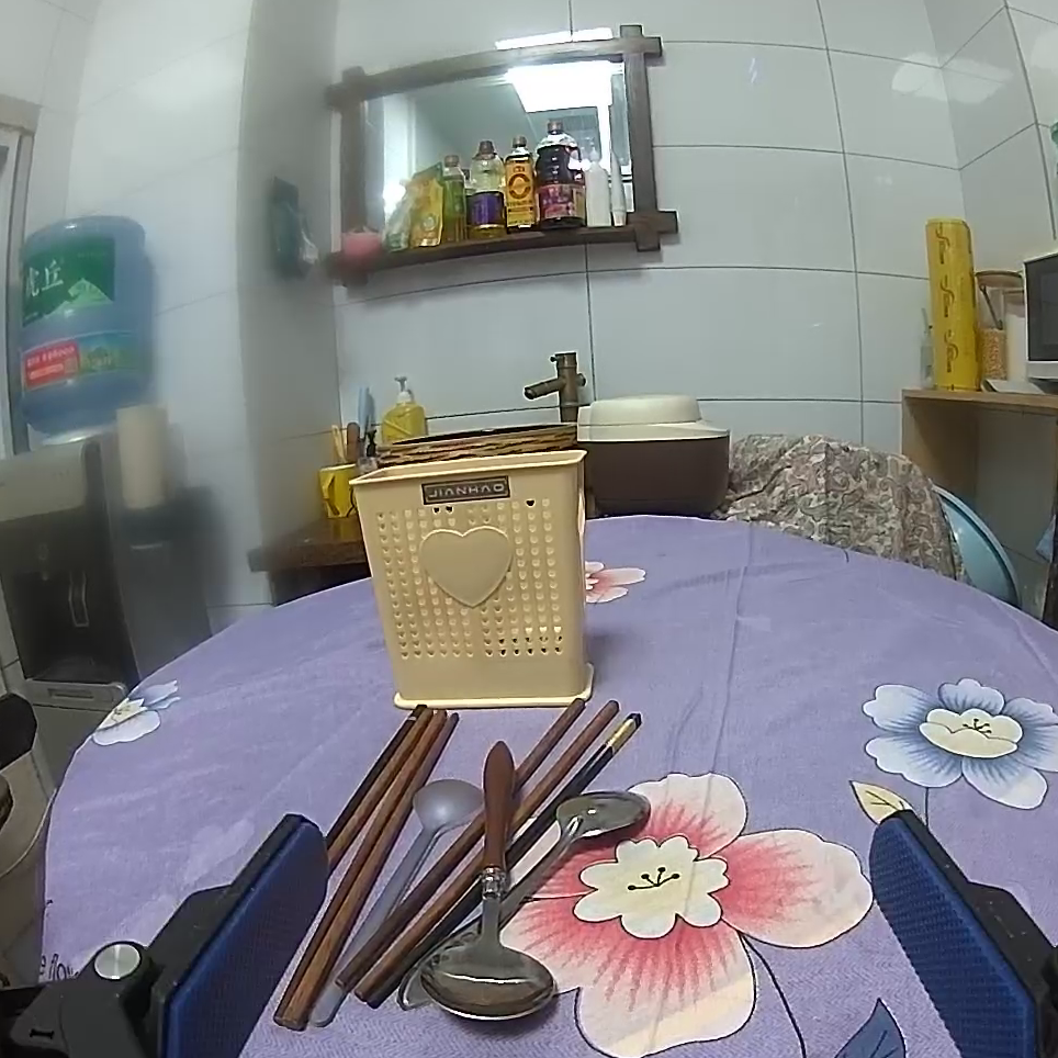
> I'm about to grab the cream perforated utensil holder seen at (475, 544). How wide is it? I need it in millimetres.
133 millimetres.
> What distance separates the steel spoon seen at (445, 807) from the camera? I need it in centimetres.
32.3 centimetres.
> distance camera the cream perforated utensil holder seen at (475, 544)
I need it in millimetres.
394 millimetres.
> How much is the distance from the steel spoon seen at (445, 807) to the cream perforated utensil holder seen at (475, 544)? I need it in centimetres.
15.5 centimetres.
